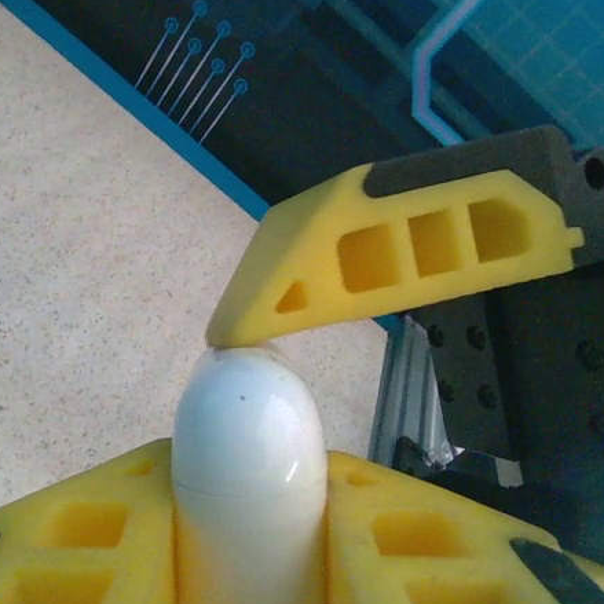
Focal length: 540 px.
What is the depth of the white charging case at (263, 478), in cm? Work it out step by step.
Physical span: about 2.0 cm
Edge pixels: (172, 478), (326, 478)
Apparent span = 326 - 172 = 154 px
Distance = focal length * physical span / apparent span = 540 * 2.0 / 154 = 7.0 cm
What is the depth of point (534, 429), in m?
0.132
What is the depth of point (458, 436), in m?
0.153
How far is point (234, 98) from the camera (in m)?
0.666
